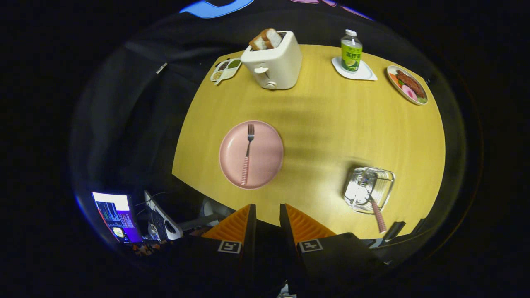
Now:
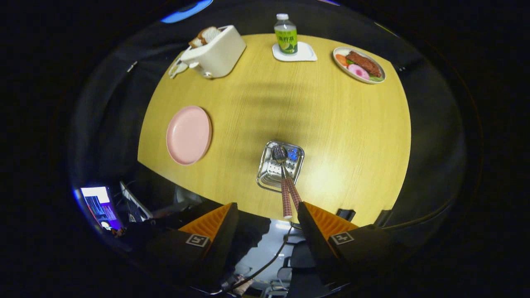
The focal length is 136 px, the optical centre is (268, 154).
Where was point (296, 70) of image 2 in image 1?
[362, 90]
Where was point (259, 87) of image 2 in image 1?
[332, 104]
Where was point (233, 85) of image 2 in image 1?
[302, 99]
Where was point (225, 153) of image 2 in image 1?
[300, 175]
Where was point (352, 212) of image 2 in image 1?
[403, 223]
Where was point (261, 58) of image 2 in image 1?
[324, 72]
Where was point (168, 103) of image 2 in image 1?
[215, 113]
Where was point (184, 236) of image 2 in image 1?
on the gripper
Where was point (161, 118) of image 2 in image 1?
[207, 129]
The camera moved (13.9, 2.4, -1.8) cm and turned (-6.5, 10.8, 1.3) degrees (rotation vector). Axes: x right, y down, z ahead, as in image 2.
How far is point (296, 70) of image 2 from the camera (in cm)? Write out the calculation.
Match in image 1: (362, 90)
Lens distortion: too large to triangulate
Depth ~ 33.4 cm
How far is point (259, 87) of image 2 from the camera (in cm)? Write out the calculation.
Match in image 1: (332, 104)
Lens distortion: too large to triangulate
Depth ~ 35.4 cm
